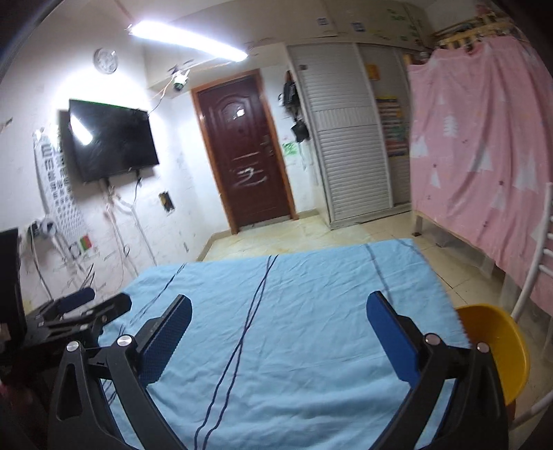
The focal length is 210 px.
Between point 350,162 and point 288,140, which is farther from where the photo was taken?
point 288,140

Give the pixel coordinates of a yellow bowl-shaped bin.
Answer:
[498,342]

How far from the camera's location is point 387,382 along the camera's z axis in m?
0.12

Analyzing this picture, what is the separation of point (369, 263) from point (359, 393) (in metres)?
0.19

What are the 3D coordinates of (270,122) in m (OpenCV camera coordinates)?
(-0.083, -1.363, 2.282)

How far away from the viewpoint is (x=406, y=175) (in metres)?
2.02

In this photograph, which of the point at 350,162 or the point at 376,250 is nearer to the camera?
the point at 376,250

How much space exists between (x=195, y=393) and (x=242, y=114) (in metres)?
2.71

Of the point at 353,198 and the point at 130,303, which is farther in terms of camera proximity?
the point at 353,198

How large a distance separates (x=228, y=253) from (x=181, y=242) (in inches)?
21.48

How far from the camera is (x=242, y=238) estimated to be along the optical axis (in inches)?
102.82

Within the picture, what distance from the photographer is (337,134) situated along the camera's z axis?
5.988ft

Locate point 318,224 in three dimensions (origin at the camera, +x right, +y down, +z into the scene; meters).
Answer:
(0.465, -0.139, 2.418)

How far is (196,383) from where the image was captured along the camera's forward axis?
0.530 ft

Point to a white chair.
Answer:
(536,264)

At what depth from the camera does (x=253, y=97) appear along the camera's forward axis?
2.19 m

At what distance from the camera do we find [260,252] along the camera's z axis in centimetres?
214.2

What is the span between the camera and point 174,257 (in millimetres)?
1717

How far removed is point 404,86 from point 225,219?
2.82 metres
